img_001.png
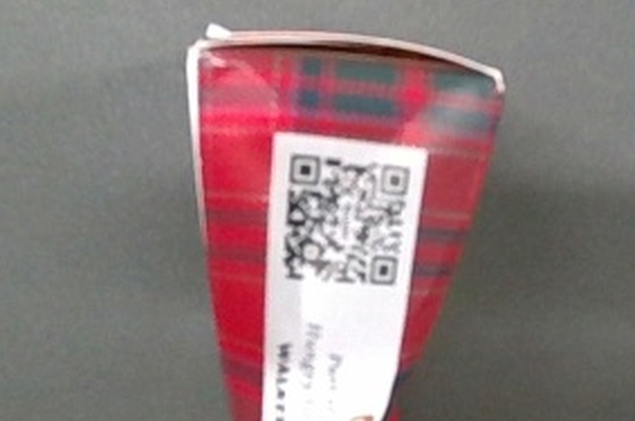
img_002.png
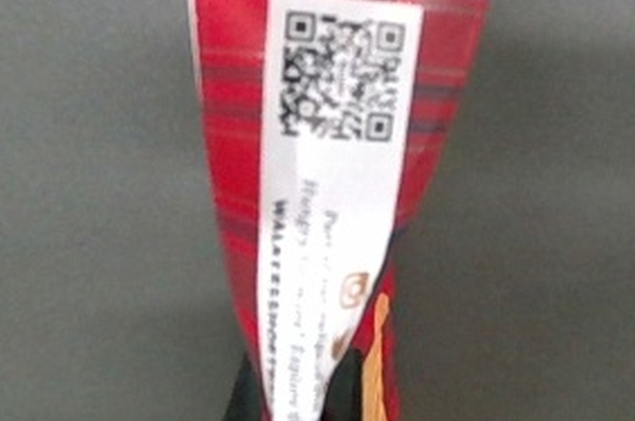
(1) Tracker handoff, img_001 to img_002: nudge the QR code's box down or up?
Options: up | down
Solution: up
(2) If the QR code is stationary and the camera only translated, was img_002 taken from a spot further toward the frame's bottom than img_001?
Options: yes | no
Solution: yes
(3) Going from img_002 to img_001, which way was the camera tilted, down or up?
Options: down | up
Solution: up
